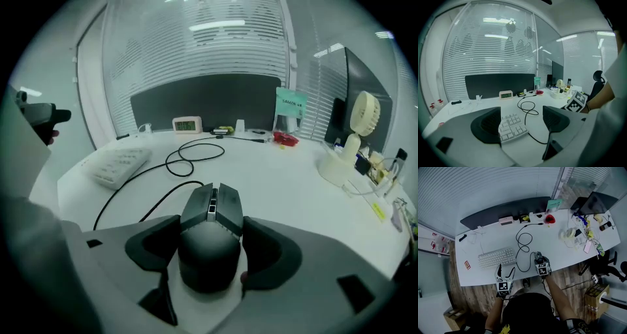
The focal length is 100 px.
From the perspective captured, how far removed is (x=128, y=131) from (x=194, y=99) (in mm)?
661

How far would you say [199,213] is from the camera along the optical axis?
0.09 metres

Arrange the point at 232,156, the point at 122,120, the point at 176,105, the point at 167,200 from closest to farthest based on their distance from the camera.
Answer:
the point at 167,200 < the point at 232,156 < the point at 176,105 < the point at 122,120

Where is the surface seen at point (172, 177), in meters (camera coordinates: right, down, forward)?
(-0.078, 0.021, 0.198)

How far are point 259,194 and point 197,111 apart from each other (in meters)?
0.45

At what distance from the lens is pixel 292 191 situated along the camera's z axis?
5.83 inches

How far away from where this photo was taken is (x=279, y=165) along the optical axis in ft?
0.70

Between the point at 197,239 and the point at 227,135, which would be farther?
the point at 227,135

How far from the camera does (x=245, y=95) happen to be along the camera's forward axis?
35.1cm

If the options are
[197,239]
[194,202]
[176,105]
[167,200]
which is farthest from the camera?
[176,105]

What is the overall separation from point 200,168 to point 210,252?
0.17 meters

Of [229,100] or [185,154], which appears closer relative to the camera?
[185,154]

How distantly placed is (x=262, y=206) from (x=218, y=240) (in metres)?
0.09

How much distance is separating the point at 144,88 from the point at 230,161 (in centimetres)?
69.4

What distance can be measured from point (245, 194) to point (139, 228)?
149 mm

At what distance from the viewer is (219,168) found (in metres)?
0.22

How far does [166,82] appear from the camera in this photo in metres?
0.42

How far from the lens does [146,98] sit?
17.32 inches

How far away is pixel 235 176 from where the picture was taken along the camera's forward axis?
192mm

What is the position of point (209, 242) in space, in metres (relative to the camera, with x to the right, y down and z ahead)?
(-0.001, 0.067, 0.075)

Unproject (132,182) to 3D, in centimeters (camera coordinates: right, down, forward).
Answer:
(-17.2, 3.4, 18.6)

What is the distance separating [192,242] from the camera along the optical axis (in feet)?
0.25

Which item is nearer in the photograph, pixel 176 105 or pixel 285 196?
pixel 285 196
